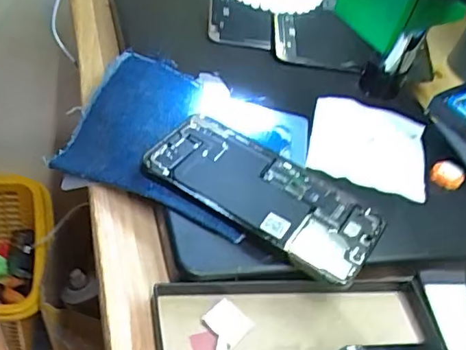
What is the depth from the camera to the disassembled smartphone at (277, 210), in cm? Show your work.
Opposite edges: (165, 136), (365, 262)
Real size parallel to the image plane ≈ 16.0 cm
Apparent size = sqrt((365 - 165)^2 + (262 - 136)^2) = 236 px
Focal length ≈ 530 px
Distance from the camera = focal length * real size / apparent size = 530 * 16.0 / 236 = 35.9 cm
